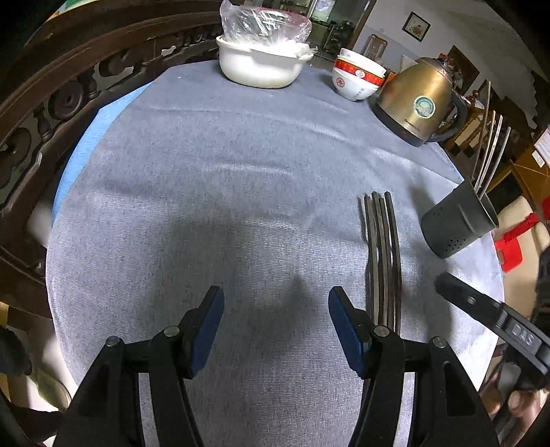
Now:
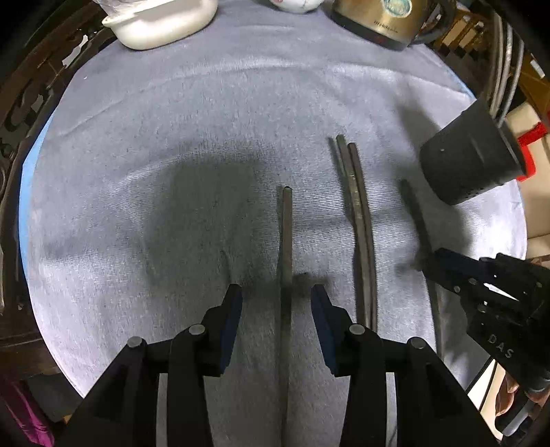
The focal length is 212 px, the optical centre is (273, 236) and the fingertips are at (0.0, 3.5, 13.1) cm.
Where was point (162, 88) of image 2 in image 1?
[255, 119]
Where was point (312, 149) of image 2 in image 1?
[353, 200]
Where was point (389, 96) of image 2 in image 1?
[406, 179]
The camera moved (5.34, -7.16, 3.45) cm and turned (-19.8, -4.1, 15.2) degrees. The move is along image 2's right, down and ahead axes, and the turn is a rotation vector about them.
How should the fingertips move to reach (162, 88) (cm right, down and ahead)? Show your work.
Same point in image 1: (255, 119)
Lens distortion: too large to triangulate
Depth by eye ~ 15.2 cm
Right of the camera ~ -11.2 cm
Down from the camera ~ -14.8 cm
Offset = (right, down, depth) - fingertips = (-11.2, -14.8, 15.2) - (0.0, 3.5, 13.1) = (-11.2, -18.3, 2.1) cm
Between the fingers? no
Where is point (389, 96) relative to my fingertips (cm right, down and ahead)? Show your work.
Same point in image 1: (406, 179)
Lens distortion: too large to triangulate
Depth by eye ~ 17.7 cm
Right of the camera ~ 13.4 cm
Down from the camera ~ -16.1 cm
Offset = (right, down, depth) - fingertips = (13.4, -16.1, 17.7) - (0.0, 3.5, 13.1) = (13.4, -19.6, 4.6) cm
Between the fingers? no
